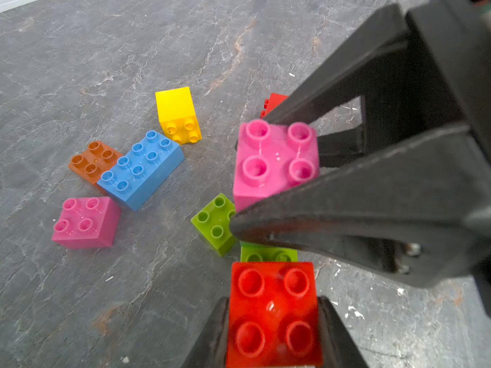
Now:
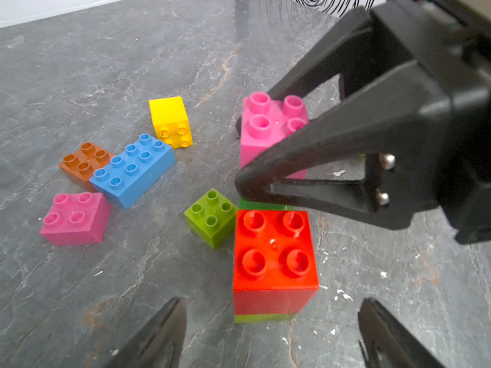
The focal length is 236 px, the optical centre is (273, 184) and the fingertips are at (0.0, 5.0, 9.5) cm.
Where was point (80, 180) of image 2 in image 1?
[89, 182]
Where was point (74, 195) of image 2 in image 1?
[82, 200]
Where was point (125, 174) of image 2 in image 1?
[132, 177]
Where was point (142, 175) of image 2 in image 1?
[149, 176]
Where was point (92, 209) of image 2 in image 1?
[100, 215]
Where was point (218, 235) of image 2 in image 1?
[224, 246]
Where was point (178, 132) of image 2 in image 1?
[186, 128]
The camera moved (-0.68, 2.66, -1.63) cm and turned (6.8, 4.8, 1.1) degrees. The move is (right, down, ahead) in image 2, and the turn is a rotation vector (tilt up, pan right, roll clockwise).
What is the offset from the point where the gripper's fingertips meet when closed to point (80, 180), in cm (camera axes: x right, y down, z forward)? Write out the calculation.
Same point in image 1: (89, 182)
Lens distortion: small
With the camera's turn undone = (89, 182) rotated by (-6.8, -4.8, -1.1) degrees = (54, 215)
Disparity in y = 215 - 180 = 35 px
Pixels from centre = 215 - 184 = 31 px
Depth = (focal length · move down - pixels from centre · move ahead) / disparity = (236 · 2.66 - 31 · (-1.63)) / 35 = (627.76 - (-50.53)) / 35 = 678.29 / 35 = 19.4 cm
Right of the camera = (x - centre x) · depth / focal length = (80 - 273) · 19.4 / 236 = -15.9 cm
Down from the camera = (y - centre y) · depth / focal length = (180 - 184) · 19.4 / 236 = -0.3 cm
Offset = (right, down, depth) - fingertips = (-15.9, -0.3, 19.4) - (0.0, 5.0, 9.5) = (-15.9, -5.3, 9.9) cm
If I closed now, would that point be between the fingertips? no
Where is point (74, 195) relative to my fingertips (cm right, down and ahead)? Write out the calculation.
Same point in image 1: (82, 200)
Lens distortion: small
With the camera's turn undone = (82, 200) rotated by (-6.8, -4.8, -1.1) degrees = (44, 235)
Disparity in y = 235 - 195 = 40 px
Pixels from centre = 235 - 184 = 51 px
Depth = (focal length · move down - pixels from centre · move ahead) / disparity = (236 · 2.66 - 51 · (-1.63)) / 40 = (627.76 - (-83.13)) / 40 = 710.89 / 40 = 17.8 cm
Right of the camera = (x - centre x) · depth / focal length = (74 - 273) · 17.8 / 236 = -15.0 cm
Down from the camera = (y - centre y) · depth / focal length = (195 - 184) · 17.8 / 236 = 0.8 cm
Offset = (right, down, depth) - fingertips = (-15.0, 0.8, 17.8) - (0.0, 5.0, 9.5) = (-15.0, -4.2, 8.3) cm
If I closed now, would that point be between the fingertips? no
